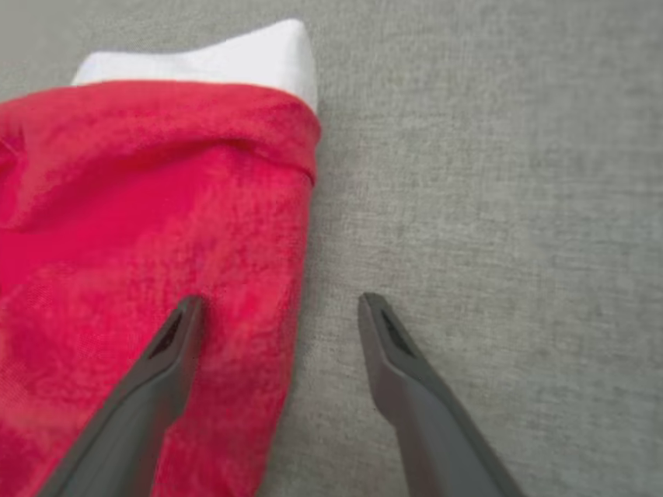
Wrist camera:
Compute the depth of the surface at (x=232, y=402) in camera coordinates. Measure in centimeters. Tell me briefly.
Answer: Approximately 10.1 centimeters.
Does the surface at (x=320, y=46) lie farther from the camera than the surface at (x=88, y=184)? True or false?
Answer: True.
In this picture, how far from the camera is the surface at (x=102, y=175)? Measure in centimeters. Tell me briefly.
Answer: 10.6 centimeters or so.
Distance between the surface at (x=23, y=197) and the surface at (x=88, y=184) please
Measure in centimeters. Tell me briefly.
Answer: The distance is about 2.5 centimeters.
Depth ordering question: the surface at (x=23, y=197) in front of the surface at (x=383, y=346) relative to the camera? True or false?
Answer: False.
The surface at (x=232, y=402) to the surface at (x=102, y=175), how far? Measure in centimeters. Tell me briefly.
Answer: roughly 7.7 centimeters
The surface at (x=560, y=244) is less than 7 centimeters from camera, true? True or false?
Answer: False.
